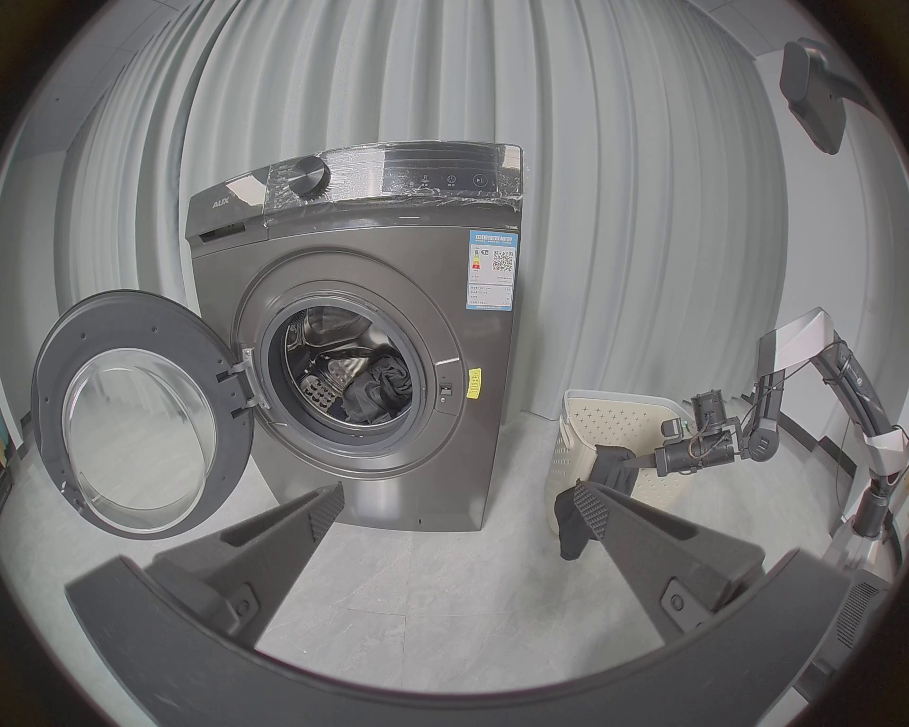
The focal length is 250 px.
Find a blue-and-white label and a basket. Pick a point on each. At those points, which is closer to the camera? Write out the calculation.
Blue-and-white label: at (494, 251), depth ≈ 31.8 cm
Basket: at (594, 417), depth ≈ 67.2 cm
Compare the depths: 31.8 < 67.2
Closer: blue-and-white label
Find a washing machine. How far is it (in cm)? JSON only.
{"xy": [345, 352], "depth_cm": 70.6}
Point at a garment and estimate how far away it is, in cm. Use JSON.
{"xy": [607, 470], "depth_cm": 41.2}
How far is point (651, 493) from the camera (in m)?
0.485
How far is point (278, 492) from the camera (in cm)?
53.9
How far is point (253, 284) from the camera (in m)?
0.334
